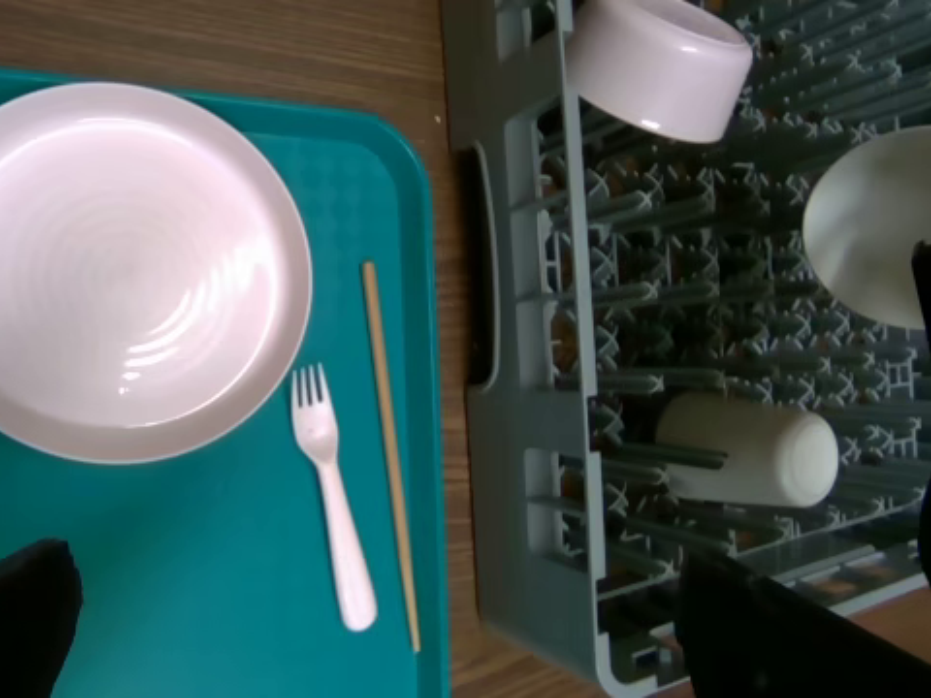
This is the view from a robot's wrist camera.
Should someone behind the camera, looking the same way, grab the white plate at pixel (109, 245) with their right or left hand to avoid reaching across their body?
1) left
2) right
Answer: 1
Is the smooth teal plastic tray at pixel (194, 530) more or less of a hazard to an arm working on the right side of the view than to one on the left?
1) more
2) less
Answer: 2
